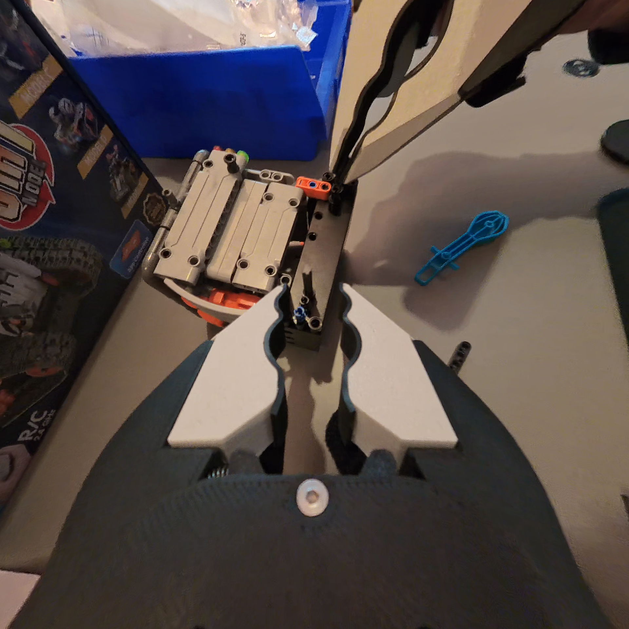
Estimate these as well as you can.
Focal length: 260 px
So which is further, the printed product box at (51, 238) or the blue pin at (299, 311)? I think the printed product box.
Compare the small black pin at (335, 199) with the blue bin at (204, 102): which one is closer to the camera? The small black pin, it seems.
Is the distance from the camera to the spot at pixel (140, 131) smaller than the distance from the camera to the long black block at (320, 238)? no
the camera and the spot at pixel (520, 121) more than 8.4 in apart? yes
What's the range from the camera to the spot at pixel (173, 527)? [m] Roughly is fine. 0.05 m.
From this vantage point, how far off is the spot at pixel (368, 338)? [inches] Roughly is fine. About 4 in.
